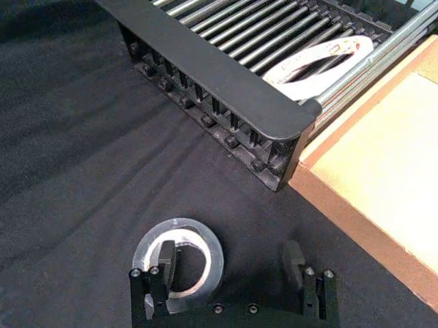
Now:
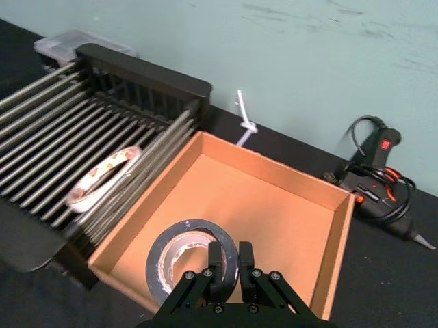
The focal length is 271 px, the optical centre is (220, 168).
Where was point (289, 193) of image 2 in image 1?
out of view
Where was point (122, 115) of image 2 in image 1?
[311, 9]
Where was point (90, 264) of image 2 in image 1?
[301, 161]
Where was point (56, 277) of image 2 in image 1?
[238, 168]
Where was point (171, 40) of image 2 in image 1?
out of view
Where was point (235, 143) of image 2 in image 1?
out of view
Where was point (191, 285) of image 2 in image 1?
on the gripper
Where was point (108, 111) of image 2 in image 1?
[293, 2]
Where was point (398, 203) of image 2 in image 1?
out of view
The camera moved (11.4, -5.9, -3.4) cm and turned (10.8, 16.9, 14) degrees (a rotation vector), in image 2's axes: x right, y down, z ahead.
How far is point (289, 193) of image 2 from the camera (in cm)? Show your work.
Same point in image 1: out of view, so can't triangulate
Depth by eye ≈ 34.1 cm
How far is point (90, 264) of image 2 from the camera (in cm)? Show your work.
Same point in image 1: (301, 161)
Lens distortion: small
Corrected for the turn = (301, 161) rotated by (-10.8, -16.9, -14) degrees = (222, 202)
Shift in x = 222 - 90 = 132 px
Pixels from centre = 222 - 220 = 2 px
Depth = (focal length * move right - pixels from centre * move ahead) / shift = (271 * 11.4 - 2 * (-3.4)) / 132 = (3089.4 - (-6.8)) / 132 = 3096.2 / 132 = 23.5 cm
